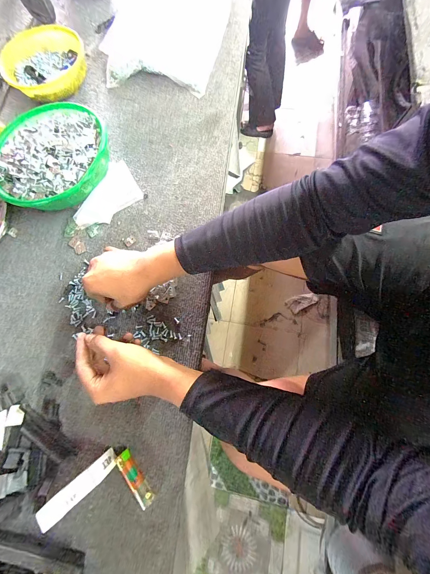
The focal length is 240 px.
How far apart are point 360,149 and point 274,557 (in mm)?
1639

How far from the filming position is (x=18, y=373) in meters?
0.421

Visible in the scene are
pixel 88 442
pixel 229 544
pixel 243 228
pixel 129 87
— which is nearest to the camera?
pixel 243 228

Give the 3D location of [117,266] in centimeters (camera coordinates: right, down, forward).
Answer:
(-14.4, -3.2, 35.1)

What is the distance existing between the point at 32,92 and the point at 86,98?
0.361 feet

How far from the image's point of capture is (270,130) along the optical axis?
1.664 meters

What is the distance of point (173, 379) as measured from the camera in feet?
1.037

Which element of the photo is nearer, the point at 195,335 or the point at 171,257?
the point at 171,257

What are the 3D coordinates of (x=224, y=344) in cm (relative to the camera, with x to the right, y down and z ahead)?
(5.4, 32.4, 145.5)

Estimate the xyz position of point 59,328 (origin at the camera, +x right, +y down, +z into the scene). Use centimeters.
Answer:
(-28.5, 7.3, 44.3)

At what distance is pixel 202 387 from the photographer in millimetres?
312

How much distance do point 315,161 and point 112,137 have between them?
5.327 ft

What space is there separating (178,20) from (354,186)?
5.110 ft

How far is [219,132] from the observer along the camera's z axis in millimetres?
515

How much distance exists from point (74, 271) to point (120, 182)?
0.203 meters

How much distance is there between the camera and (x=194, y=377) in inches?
12.75

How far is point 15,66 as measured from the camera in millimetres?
497

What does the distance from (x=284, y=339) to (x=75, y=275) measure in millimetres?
1252

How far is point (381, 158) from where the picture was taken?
23.4 cm

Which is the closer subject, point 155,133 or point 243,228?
point 243,228

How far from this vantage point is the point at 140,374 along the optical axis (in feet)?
1.048

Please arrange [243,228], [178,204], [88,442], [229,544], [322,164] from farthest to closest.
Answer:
[322,164]
[229,544]
[178,204]
[88,442]
[243,228]
